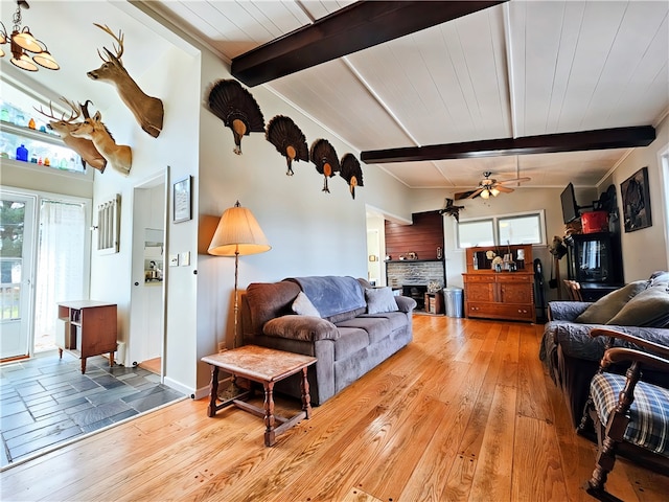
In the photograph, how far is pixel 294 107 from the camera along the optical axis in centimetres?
357

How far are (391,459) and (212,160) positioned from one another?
2686mm

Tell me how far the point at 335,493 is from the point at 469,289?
543 cm

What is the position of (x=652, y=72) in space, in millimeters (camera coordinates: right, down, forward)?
(2600, -1456, 2291)

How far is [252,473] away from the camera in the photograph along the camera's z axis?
1.51m

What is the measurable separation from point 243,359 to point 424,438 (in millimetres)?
1371

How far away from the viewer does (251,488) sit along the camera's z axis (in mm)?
1406

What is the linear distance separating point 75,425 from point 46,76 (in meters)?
4.25

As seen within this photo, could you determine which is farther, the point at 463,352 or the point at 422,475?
the point at 463,352

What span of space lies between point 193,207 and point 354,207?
2.85 m

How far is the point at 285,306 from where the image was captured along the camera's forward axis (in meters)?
2.80

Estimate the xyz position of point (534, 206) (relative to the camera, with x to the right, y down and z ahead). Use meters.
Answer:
(4.19, -0.93, 5.87)

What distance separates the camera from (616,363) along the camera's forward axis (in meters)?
1.57

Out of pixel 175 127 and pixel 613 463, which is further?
pixel 175 127

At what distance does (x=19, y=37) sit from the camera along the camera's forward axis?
2.32 metres

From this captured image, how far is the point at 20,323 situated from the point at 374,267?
6950 millimetres

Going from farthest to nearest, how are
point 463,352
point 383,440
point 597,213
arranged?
1. point 597,213
2. point 463,352
3. point 383,440

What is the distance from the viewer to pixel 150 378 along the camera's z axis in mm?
2904

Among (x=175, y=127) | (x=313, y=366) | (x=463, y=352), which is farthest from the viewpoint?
(x=463, y=352)

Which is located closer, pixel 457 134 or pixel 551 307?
pixel 551 307

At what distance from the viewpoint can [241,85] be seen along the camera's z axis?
9.42ft

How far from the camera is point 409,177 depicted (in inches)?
249

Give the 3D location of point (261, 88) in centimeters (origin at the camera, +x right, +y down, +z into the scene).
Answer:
(-81, -181, 313)
